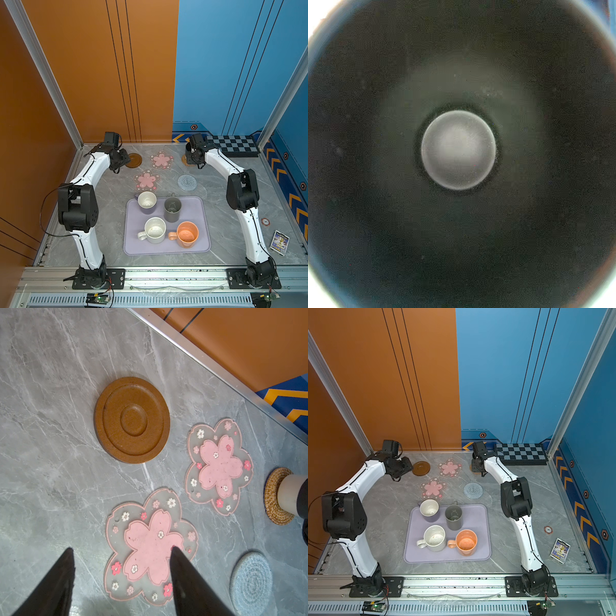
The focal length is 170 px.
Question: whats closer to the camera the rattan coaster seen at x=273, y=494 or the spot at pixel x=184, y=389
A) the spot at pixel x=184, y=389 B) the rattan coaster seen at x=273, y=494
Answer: A

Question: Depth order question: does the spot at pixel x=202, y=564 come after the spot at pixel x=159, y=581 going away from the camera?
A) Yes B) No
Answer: A

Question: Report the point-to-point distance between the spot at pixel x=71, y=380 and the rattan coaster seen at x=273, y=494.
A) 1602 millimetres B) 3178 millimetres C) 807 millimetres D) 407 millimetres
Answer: D

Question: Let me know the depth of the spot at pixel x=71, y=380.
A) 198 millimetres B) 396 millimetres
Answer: A

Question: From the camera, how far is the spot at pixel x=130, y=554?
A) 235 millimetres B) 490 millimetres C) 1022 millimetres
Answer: A

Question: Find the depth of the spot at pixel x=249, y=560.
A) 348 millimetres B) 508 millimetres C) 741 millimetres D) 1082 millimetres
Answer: A

